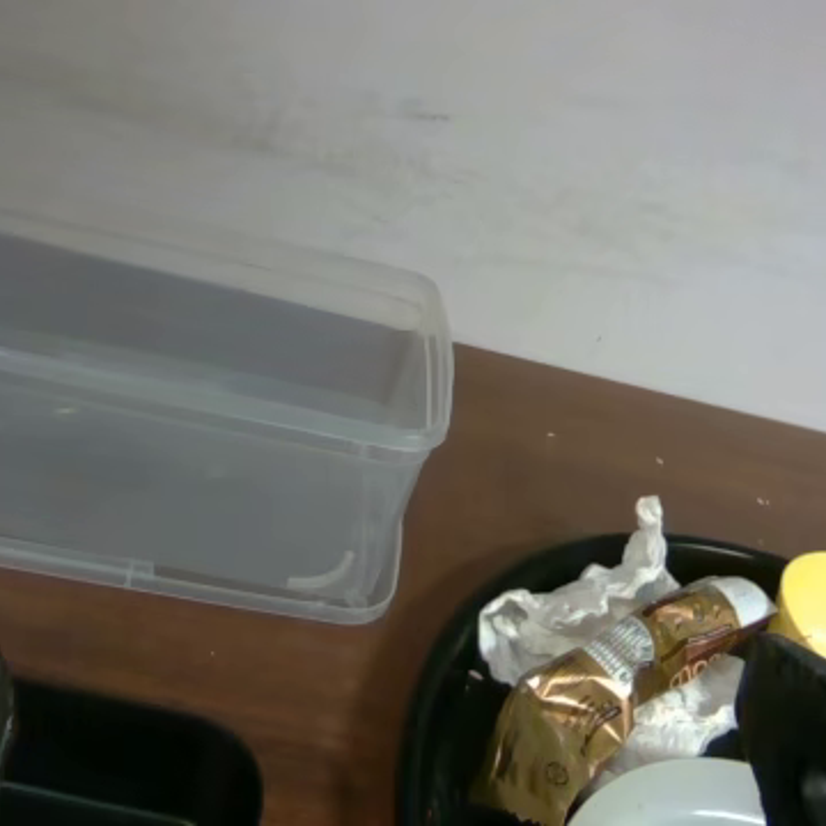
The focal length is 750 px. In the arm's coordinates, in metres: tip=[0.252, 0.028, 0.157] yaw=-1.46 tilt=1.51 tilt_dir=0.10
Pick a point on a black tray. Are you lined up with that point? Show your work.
Black tray: at (129, 765)
Spot straight below the gripper: below the image
Error right in the image ~ -0.048 m
Error up in the image ~ 0.080 m
Image right, in the arm's axes = (cos(yaw), sin(yaw)) = (cos(-1.46), sin(-1.46)) = (0.111, -0.994)
Image up, in the arm's axes = (-sin(yaw), cos(yaw)) = (0.994, 0.111)
Move = error right * image right + error up * image up = -0.048 * (0.111, -0.994) + 0.080 * (0.994, 0.111) = (0.074, 0.057) m
Goal = tip + move = (0.252, 0.028) + (0.074, 0.057) = (0.326, 0.085) m
Distance to move = sqrt(0.074**2 + 0.057**2) = 0.093 m
Lined up (within 0.02 m)? 0.093 >= 0.02, so no
